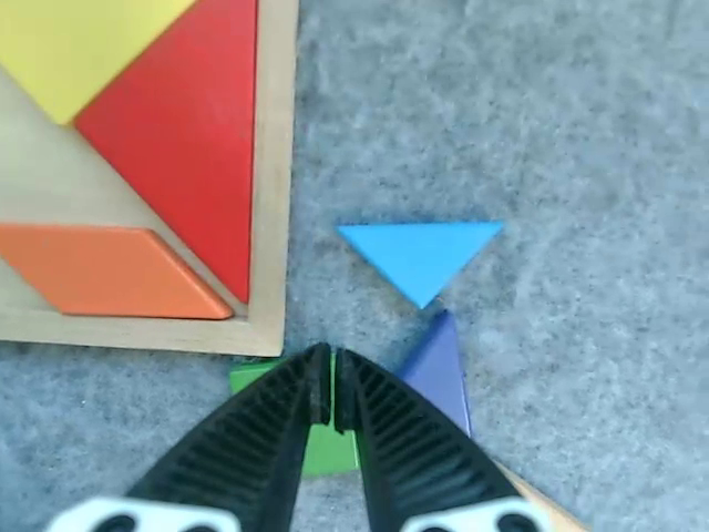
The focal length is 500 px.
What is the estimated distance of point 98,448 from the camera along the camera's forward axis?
15.7cm

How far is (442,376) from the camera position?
0.484 feet

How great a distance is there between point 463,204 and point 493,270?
2.2 centimetres

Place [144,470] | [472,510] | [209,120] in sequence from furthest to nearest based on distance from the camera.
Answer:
[144,470], [209,120], [472,510]

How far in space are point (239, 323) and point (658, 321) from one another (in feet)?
0.419

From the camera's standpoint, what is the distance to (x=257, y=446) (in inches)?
3.56

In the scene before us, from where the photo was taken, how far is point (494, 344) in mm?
156

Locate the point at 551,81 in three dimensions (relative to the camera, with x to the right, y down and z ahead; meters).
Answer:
(0.054, -0.054, 0.147)

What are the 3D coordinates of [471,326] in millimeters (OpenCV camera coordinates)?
(32, 19, 155)

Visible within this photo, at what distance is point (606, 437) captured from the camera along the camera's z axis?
0.160 meters

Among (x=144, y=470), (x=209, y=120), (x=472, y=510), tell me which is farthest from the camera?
(x=144, y=470)

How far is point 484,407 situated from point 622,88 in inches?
4.12

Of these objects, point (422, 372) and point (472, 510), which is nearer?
point (472, 510)

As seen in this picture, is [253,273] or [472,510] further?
[253,273]

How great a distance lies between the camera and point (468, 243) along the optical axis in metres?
0.143

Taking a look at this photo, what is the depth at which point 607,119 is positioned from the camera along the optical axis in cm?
14.8

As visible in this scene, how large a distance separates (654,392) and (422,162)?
0.103 meters

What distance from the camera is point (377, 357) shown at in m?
0.156

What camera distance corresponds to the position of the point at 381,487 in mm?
85

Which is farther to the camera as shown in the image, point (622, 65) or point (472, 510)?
point (622, 65)

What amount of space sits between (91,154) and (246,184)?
1.85 inches

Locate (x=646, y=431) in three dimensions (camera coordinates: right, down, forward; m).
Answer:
(0.089, 0.053, 0.160)

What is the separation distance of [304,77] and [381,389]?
9.2 centimetres
